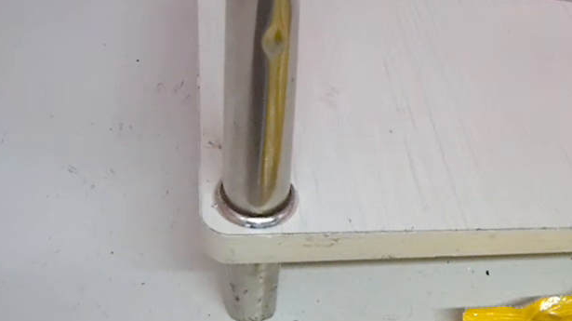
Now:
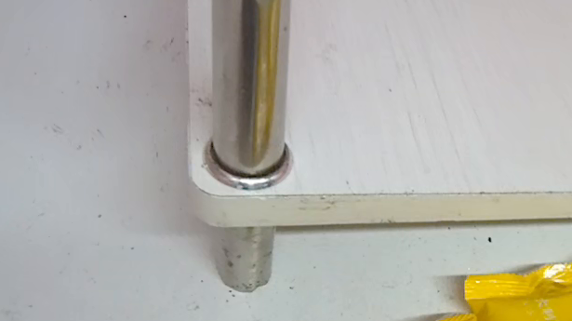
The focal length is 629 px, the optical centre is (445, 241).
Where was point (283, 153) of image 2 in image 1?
[289, 193]
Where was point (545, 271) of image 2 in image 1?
[541, 303]
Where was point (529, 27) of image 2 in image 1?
[524, 69]
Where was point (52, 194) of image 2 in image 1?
[67, 232]
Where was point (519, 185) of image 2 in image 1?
[514, 221]
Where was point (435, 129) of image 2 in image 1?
[434, 168]
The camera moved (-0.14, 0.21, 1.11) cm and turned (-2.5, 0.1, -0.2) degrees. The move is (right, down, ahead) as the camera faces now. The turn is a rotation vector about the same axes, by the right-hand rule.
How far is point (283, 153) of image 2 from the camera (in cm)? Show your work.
In image 1: (289, 193)
Lens distortion: small, but non-square pixels can throw off triangulation
Depth: about 23.4 cm
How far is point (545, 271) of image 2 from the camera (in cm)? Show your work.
In image 1: (541, 303)
Lens distortion: small
Corrected for the turn = (541, 303) rotated by (2.5, -0.1, 0.2) degrees = (539, 276)
Parallax in x = 539 - 545 = -6 px, too small to triangulate
Depth: about 30.6 cm
